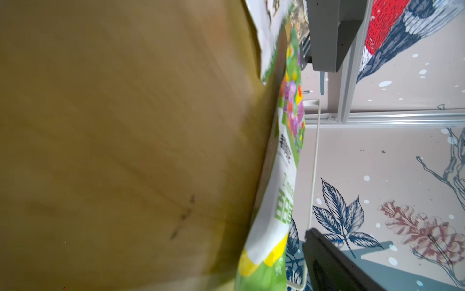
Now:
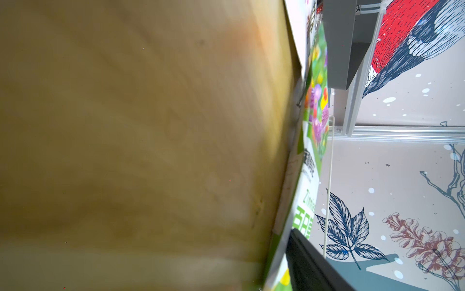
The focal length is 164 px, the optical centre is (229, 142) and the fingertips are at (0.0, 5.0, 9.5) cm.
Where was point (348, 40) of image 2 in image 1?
[335, 17]
